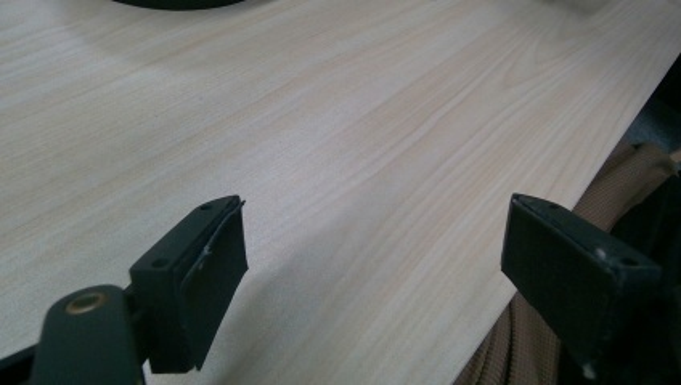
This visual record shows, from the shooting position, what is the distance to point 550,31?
9.85 inches

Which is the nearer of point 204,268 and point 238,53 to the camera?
point 204,268

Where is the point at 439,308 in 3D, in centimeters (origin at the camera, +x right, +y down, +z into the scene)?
(4.1, 4.8, 14.1)

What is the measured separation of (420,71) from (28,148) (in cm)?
18.9

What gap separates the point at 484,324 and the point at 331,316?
2.50 inches

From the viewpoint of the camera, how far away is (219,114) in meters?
0.160

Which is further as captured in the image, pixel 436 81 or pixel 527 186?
pixel 436 81

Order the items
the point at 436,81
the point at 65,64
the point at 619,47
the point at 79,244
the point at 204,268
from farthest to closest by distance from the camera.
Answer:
1. the point at 619,47
2. the point at 436,81
3. the point at 65,64
4. the point at 79,244
5. the point at 204,268

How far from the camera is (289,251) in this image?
0.138 metres

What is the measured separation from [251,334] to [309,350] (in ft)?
0.070

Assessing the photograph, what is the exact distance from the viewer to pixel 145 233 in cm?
13.0

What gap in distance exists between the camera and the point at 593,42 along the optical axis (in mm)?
256

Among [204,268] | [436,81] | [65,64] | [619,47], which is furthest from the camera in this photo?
[619,47]

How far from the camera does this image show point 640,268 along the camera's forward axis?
6.1cm

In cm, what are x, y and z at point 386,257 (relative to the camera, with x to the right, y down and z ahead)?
(2.0, 2.8, 14.6)

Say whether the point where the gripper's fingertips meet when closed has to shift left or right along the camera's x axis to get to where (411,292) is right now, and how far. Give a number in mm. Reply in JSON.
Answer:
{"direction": "right", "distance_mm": 19}

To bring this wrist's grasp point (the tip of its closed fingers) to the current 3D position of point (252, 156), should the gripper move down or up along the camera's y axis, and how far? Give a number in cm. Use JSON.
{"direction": "up", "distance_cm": 2.2}

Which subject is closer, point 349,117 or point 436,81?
point 349,117

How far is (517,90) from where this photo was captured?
0.212 meters

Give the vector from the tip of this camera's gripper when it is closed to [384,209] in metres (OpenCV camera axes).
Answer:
(0.010, 0.001, 0.043)

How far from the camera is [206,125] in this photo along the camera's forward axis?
0.156m

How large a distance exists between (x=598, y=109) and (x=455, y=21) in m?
0.108

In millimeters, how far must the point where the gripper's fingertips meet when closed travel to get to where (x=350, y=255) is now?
37

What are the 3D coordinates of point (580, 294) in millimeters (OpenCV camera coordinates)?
(48, 21, 69)

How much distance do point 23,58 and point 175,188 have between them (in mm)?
93

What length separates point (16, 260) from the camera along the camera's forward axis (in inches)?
4.62
